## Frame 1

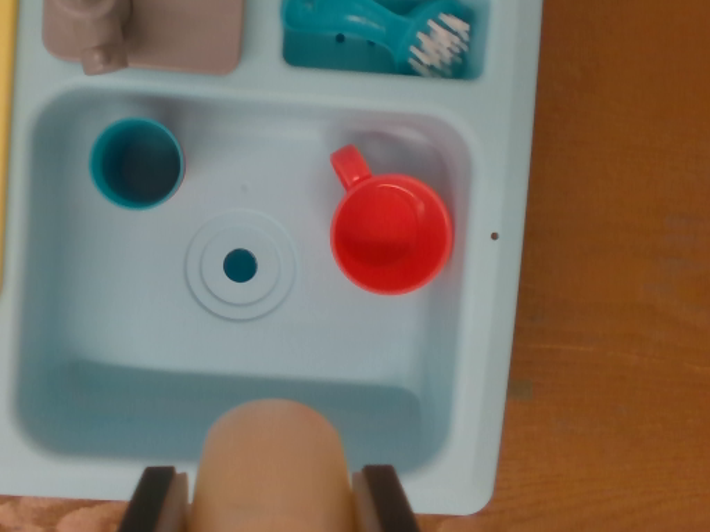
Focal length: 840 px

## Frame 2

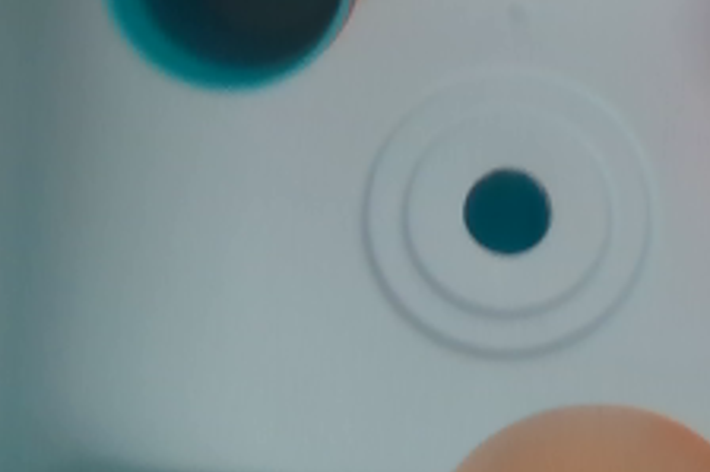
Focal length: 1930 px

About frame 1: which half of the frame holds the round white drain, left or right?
left
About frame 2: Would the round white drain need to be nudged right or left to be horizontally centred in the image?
left
